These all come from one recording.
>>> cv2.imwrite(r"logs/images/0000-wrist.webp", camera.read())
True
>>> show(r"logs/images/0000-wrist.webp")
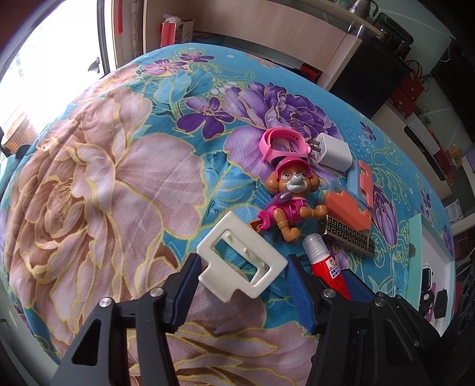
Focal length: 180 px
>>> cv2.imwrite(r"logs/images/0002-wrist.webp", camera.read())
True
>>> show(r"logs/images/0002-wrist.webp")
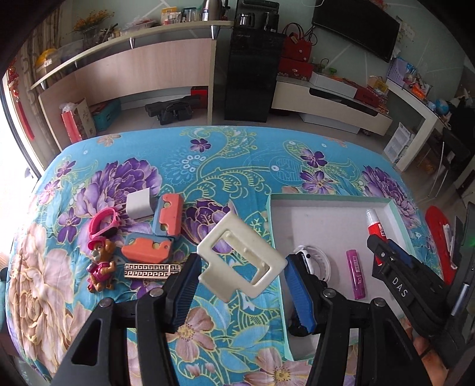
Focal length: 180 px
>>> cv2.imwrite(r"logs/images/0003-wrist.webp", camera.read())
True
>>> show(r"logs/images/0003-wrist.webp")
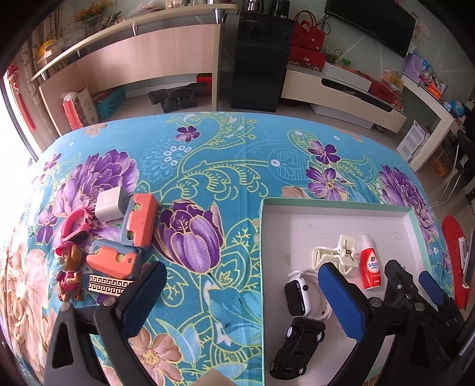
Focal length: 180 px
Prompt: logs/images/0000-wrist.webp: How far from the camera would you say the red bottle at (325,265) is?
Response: ~138 mm.

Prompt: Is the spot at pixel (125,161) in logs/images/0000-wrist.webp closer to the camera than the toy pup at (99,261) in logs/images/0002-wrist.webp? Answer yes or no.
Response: Yes.

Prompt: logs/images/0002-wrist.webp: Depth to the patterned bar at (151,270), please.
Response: ~200 mm.

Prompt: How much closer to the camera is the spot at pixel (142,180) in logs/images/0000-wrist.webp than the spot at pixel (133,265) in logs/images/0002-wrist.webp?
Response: 59 mm.

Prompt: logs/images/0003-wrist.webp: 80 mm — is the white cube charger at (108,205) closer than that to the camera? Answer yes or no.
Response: No.

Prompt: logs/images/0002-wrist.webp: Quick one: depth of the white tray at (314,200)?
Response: ~289 mm.

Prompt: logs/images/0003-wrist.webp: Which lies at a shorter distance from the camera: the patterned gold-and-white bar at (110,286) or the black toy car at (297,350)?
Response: The black toy car.

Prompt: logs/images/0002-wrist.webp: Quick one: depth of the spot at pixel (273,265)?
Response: ~108 mm.

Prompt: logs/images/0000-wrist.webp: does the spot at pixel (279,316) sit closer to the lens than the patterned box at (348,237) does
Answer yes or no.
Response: Yes.

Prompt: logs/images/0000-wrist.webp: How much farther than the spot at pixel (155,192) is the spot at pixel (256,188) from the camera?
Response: ~26 mm.

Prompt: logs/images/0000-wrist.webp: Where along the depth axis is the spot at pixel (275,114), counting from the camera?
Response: ~222 mm.

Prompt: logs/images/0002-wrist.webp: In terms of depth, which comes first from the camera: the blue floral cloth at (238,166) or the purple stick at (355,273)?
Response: The purple stick.

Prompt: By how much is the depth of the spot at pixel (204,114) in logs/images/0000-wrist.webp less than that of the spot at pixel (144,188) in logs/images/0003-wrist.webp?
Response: 45 mm.

